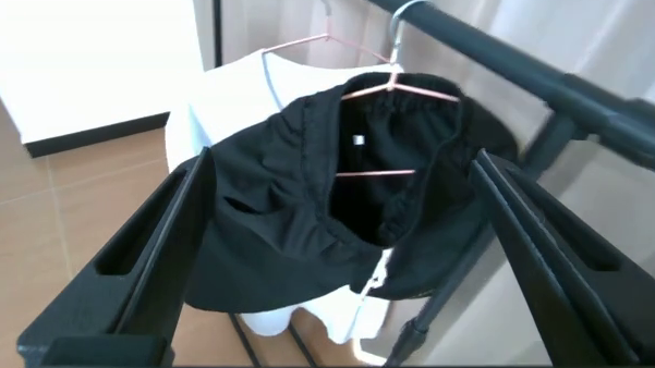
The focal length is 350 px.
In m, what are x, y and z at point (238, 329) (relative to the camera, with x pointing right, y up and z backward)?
(-0.313, -0.508, -1.214)

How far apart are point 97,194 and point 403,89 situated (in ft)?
4.95

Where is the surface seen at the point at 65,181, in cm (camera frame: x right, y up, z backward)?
(-115.5, 1.2, -149.4)

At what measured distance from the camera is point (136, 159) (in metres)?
1.67

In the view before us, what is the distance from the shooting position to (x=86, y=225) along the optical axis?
1355mm

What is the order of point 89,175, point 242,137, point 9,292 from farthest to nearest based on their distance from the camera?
point 89,175, point 9,292, point 242,137

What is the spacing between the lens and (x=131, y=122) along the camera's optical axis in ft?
5.73

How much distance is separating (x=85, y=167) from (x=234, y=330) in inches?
41.53

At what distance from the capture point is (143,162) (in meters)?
1.66

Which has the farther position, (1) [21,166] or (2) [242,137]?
(1) [21,166]

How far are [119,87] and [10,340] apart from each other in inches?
43.31

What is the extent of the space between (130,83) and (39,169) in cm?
55.7

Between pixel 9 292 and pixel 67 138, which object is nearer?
pixel 9 292

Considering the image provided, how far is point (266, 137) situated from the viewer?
0.44m

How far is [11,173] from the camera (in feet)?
4.82

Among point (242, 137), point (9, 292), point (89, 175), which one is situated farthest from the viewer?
point (89, 175)

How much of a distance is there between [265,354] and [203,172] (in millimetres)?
1164

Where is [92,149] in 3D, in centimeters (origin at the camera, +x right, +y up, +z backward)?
(-115.4, 16.9, -166.5)

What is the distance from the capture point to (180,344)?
1150 mm

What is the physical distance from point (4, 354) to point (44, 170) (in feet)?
2.73

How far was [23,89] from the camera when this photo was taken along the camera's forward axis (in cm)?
138.5

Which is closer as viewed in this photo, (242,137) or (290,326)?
(242,137)

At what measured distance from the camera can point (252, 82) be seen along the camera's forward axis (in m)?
0.55
